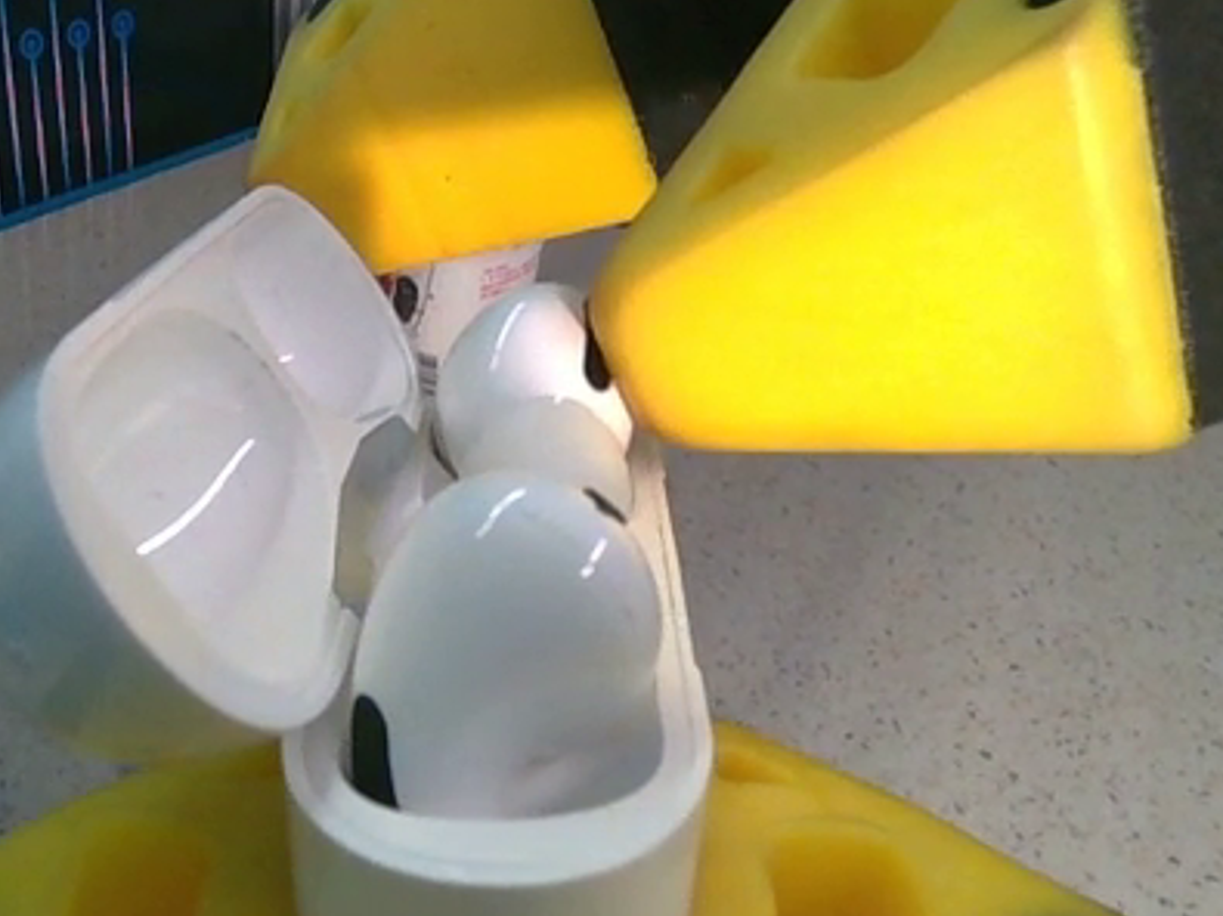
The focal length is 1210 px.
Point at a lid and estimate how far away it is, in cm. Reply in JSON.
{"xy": [159, 505], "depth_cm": 5.9}
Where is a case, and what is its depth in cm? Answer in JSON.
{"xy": [484, 889], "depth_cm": 5.0}
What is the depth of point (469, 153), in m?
0.156
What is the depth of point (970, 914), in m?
0.064
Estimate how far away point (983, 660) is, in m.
0.428
